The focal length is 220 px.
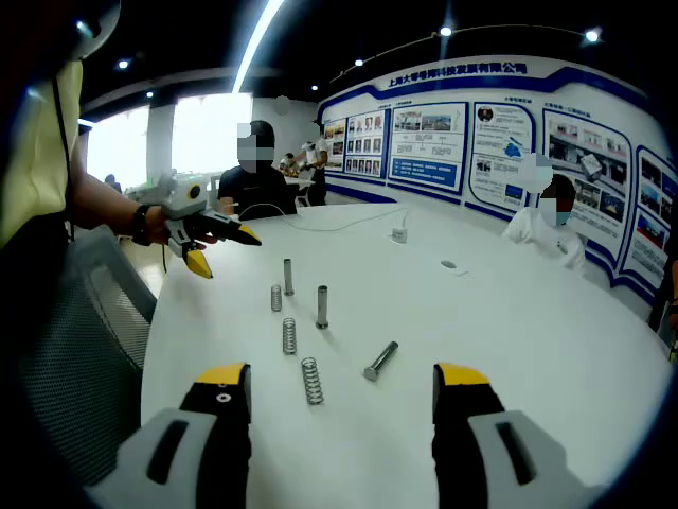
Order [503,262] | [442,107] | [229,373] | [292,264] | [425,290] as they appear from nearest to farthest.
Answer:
[229,373] < [425,290] < [292,264] < [503,262] < [442,107]

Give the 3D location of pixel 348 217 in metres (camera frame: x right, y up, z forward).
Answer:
(0.020, 0.168, 0.837)

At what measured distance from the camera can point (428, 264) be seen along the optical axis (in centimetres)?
48.7

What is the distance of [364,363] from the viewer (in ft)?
0.752

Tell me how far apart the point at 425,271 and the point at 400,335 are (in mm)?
218

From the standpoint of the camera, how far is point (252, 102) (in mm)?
3568

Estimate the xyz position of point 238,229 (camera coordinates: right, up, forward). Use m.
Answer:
(-0.171, 0.054, 0.338)

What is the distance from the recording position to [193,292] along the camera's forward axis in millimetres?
320

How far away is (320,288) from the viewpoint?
262mm

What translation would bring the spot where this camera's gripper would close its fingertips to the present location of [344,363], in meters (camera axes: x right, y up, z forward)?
(-0.002, -0.049, 0.102)

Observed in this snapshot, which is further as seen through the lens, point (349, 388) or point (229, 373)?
point (349, 388)

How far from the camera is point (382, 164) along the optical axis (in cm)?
302.1

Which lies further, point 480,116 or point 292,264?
point 480,116

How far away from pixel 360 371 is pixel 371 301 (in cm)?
13.7

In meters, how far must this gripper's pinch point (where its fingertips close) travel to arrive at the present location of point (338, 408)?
0.088

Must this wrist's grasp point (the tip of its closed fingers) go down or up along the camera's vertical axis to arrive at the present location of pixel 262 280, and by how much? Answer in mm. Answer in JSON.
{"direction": "up", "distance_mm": 30}

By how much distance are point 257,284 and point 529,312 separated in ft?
1.688

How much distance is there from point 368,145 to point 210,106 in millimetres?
3349

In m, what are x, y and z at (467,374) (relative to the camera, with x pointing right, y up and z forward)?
(0.055, -0.050, 0.079)

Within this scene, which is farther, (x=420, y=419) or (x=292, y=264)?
(x=292, y=264)

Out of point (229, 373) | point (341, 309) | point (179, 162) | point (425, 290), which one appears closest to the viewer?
point (229, 373)

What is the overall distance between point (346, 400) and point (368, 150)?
360.0 centimetres

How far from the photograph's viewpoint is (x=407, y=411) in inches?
6.71

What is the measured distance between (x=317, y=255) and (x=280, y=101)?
16.549 ft

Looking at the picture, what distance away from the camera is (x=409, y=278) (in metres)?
0.420

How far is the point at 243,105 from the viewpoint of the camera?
346.9cm

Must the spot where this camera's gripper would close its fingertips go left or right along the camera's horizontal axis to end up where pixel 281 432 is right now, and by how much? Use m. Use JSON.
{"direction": "left", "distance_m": 0.056}
